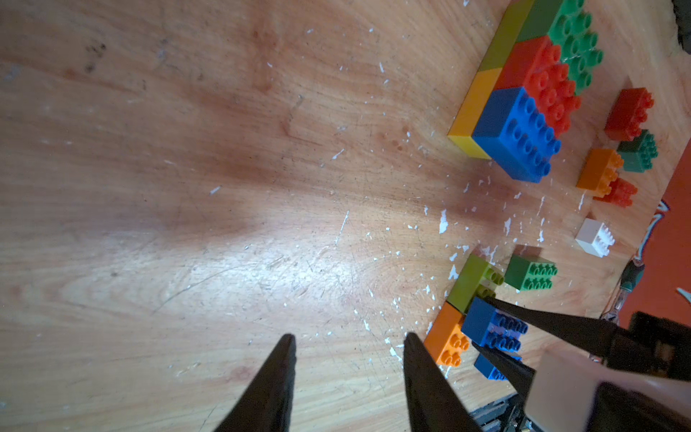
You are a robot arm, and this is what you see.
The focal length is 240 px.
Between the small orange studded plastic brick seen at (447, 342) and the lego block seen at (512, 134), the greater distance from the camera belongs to the small orange studded plastic brick.
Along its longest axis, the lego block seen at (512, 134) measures 6.3 cm.
